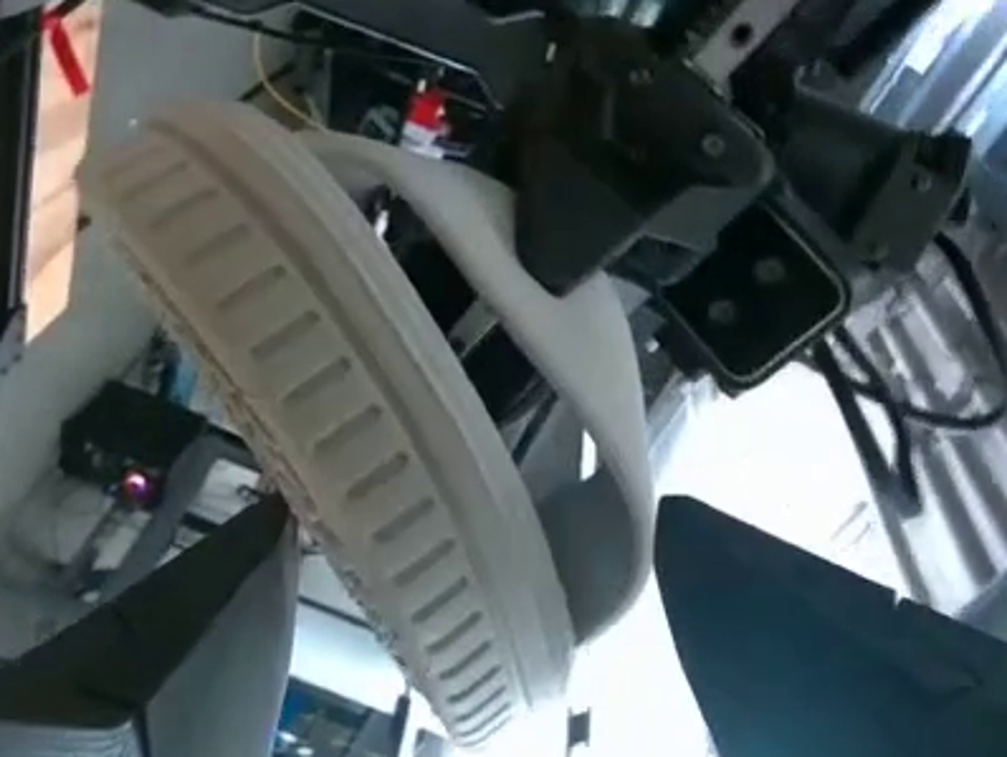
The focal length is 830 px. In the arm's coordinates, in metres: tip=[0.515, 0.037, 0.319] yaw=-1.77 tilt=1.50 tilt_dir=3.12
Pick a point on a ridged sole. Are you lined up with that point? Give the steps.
Ridged sole: pixel (337, 419)
Where the gripper would land if lowered vertically: left of the picture
Error right in the picture ≈ 0.007 m
Error up in the picture ≈ 0.009 m
Picture right, in the arm's axes = (cos(yaw), sin(yaw)) = (cos(-1.77), sin(-1.77)) = (-0.198, -0.980)
Picture up, in the arm's axes = (-sin(yaw), cos(yaw)) = (0.980, -0.198)
Move = error right × picture right + error up × picture up = 0.007 × (-0.198, -0.980) + 0.009 × (0.980, -0.198) = (0.007, -0.009) m
New position = tip + move = (0.515, 0.037) + (0.007, -0.009) = (0.522, 0.028) m
Length of the move = √(0.007² + (-0.009)²) = 0.011 m
Lined up (within 0.02 m)? 0.011 < 0.02, so yes
